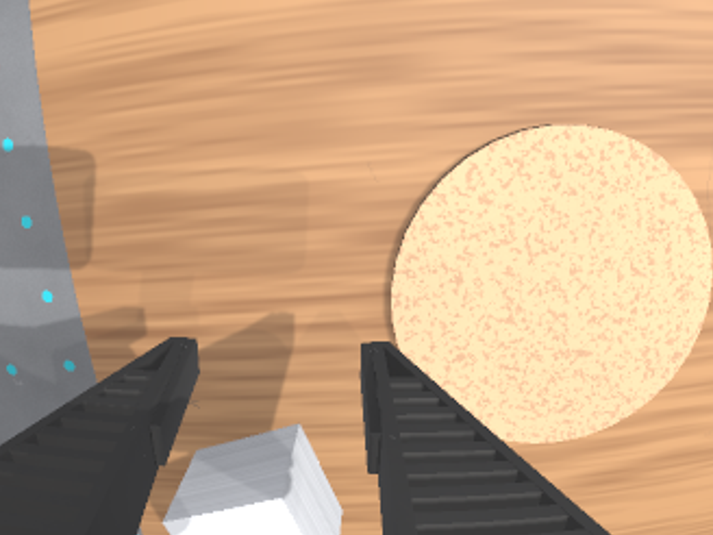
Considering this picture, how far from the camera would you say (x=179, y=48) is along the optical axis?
0.155 meters

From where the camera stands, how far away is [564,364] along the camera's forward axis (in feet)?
0.571

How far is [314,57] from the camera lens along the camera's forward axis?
0.155 m

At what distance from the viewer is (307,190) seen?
16.6 cm

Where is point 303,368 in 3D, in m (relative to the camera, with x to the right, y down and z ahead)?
(-0.015, 0.030, 0.183)

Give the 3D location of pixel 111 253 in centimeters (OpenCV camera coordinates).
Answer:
(-7.1, -0.4, 17.4)

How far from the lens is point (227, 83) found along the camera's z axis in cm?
15.8

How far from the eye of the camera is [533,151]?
156 mm

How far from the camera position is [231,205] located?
6.62 inches

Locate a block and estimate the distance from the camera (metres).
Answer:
(257, 518), 0.157 metres

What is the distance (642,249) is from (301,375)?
104mm

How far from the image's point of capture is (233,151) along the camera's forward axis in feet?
0.536

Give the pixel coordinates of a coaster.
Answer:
(553,281)
